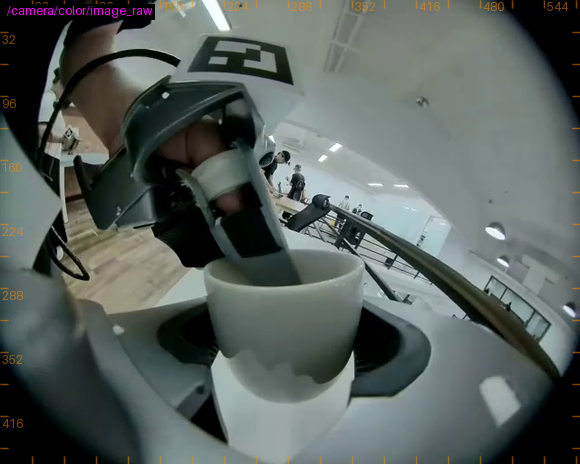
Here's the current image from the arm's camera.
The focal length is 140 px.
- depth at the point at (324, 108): 1.97 metres
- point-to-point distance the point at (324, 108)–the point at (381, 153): 1.42 metres
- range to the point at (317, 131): 2.23 metres
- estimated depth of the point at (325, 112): 2.02 metres
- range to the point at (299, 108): 2.03 metres
